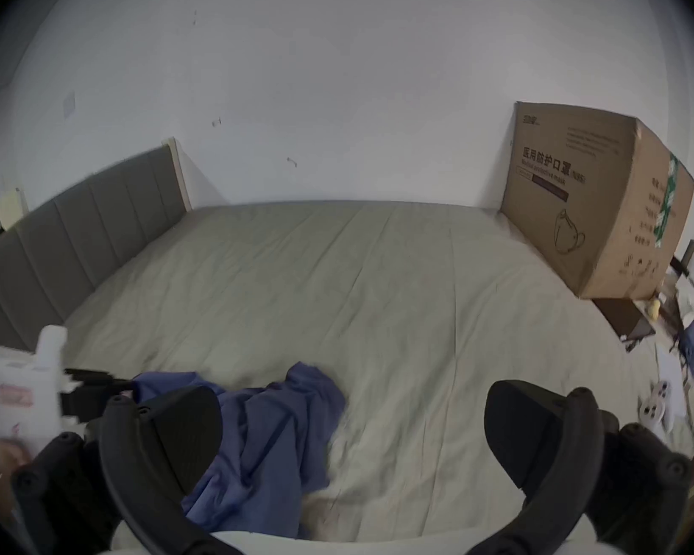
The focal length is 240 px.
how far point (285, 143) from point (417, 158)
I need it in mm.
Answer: 531 mm
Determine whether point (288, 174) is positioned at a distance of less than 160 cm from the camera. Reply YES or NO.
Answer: YES
